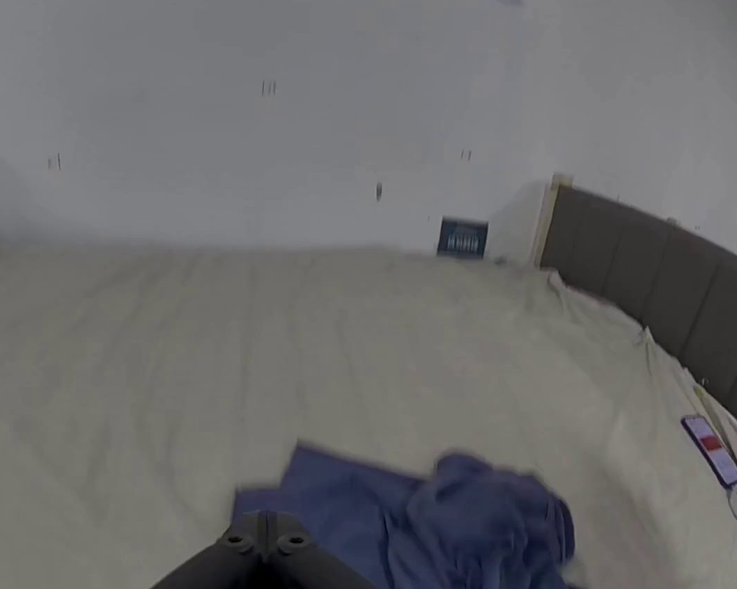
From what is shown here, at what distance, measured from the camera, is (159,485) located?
11.86 inches

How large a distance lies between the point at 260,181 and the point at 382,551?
39.59 inches

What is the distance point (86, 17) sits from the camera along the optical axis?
747mm

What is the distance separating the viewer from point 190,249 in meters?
0.962

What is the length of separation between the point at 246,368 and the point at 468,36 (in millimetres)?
1172

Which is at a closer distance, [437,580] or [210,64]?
[437,580]

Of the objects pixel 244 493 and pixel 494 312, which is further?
pixel 494 312

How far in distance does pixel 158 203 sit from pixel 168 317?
587 mm

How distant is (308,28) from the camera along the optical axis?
0.951 meters

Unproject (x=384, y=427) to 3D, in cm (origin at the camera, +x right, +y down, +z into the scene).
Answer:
(2.3, 15.7, 45.4)

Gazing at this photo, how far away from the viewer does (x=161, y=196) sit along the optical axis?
1012mm

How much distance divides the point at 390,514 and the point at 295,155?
982 millimetres

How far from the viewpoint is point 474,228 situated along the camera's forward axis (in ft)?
4.293

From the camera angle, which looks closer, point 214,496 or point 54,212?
point 214,496

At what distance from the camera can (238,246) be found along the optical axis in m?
1.127

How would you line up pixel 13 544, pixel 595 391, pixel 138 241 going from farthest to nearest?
1. pixel 138 241
2. pixel 595 391
3. pixel 13 544

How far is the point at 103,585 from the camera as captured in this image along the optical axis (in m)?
0.194

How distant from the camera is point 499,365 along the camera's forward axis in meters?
0.642

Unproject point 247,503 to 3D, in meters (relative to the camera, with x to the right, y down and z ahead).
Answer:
(-0.102, 0.188, 0.309)

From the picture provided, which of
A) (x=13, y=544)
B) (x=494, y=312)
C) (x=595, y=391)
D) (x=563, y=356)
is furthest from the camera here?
(x=494, y=312)

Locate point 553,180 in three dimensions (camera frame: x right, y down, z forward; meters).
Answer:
(0.638, -0.388, 1.245)

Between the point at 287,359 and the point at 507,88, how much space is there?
113.6 centimetres

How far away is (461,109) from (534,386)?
89.7cm
